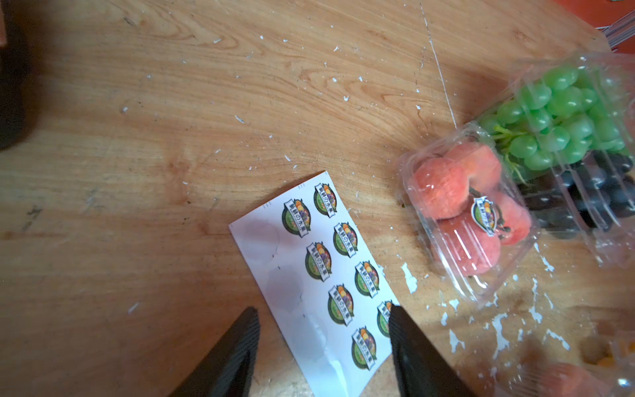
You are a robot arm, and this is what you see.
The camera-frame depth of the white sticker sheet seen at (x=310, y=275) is 5.5 inches.
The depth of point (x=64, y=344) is 3.8 inches.
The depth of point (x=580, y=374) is 6.4 inches.
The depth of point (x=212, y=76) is 5.9 inches.
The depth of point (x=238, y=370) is 3.1 inches.
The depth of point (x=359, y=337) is 5.5 inches.
